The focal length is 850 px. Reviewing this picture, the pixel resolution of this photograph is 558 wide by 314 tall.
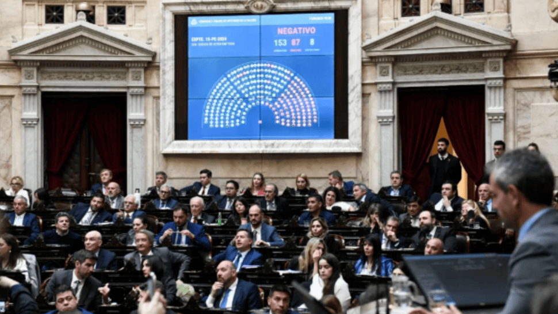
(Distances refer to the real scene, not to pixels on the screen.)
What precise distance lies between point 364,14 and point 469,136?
2877mm

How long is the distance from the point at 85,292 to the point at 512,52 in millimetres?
9202

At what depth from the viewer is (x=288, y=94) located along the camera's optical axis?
1548 centimetres

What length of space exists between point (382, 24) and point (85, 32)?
5.41 m

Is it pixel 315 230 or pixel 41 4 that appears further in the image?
pixel 41 4

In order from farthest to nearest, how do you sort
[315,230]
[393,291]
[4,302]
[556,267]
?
[315,230] → [4,302] → [393,291] → [556,267]

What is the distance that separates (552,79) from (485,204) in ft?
6.54

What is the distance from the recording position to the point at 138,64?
15.8 m

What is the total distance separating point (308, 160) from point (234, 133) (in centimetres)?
143

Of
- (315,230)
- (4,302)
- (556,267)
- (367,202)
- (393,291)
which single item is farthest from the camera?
(367,202)

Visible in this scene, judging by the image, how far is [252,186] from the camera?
14.2 metres

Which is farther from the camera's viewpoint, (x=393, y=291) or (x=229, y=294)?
(x=229, y=294)

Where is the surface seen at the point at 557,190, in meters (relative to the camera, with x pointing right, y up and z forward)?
(4.46, -0.53, 13.67)

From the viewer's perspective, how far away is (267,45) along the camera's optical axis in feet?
51.0

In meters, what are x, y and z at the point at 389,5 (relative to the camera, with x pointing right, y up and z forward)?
(1.97, 2.72, 15.30)

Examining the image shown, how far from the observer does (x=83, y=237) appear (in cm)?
1102

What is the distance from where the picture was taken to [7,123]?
52.1ft

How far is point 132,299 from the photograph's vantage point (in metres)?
7.30

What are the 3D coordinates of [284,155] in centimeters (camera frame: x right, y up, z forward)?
(10, 3, 1556)

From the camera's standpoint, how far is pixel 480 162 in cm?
1502

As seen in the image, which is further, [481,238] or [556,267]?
[481,238]

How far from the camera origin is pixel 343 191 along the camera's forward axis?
44.4 feet

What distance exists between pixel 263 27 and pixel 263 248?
6.61 m
